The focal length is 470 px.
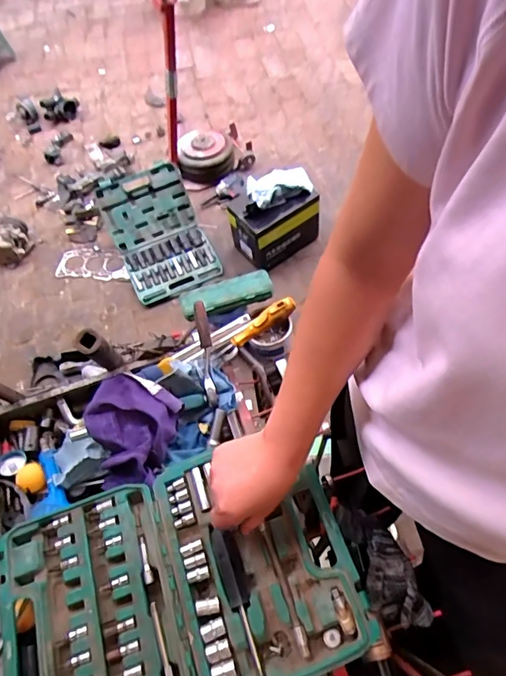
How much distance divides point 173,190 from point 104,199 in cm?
24.1

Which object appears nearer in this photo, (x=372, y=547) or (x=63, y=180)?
(x=372, y=547)

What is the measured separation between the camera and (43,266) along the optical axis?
5.344 ft

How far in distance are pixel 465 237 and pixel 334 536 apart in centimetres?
40.8

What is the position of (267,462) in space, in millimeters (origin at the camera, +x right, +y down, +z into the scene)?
(15, 126, 482)

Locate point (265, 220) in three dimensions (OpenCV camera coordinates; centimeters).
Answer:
(4.1, -38.3, 152.0)

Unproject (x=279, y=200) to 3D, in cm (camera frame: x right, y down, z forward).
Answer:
(8.8, -45.5, 154.5)

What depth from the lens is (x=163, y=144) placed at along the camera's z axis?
196.5 centimetres

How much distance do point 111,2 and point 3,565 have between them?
248.7 centimetres

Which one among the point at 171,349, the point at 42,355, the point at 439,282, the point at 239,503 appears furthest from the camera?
the point at 42,355

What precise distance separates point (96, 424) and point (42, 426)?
0.115 metres

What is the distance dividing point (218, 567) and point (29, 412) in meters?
0.365

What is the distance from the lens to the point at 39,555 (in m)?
0.559

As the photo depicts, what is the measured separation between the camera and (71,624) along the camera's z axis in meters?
0.523

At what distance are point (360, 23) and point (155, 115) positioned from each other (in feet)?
6.652

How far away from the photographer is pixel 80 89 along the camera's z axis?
2075 millimetres

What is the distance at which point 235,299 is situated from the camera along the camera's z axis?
54.58 inches

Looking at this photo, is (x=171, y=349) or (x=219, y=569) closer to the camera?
(x=219, y=569)

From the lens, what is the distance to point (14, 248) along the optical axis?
5.256ft

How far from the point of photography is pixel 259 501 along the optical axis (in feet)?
1.580

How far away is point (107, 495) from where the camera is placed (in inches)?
22.95

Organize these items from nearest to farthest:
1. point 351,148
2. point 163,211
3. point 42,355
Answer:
point 42,355
point 163,211
point 351,148

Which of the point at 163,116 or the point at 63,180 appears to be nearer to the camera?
the point at 63,180
